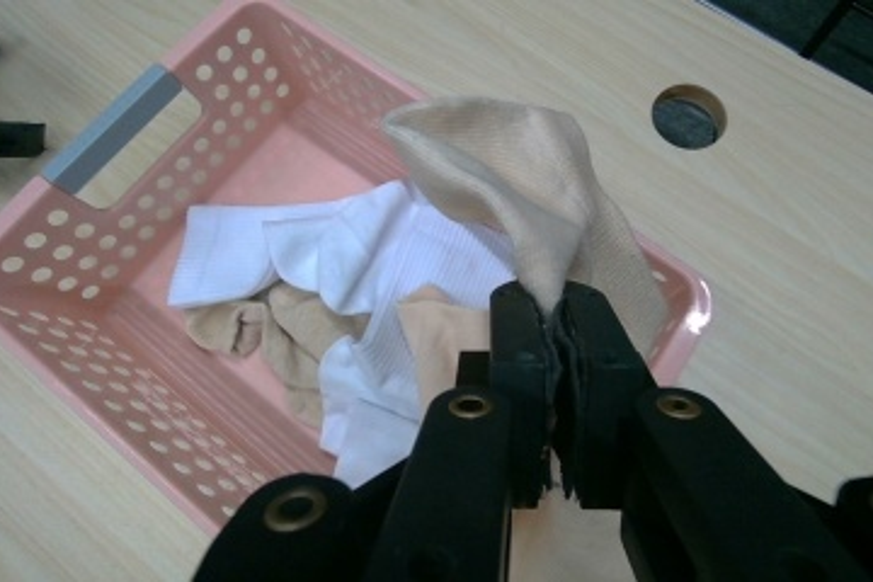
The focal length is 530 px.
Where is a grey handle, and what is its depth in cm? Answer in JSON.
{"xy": [112, 124], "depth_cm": 26.1}
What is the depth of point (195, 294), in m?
0.299
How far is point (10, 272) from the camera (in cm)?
25.8
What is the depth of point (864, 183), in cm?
33.1
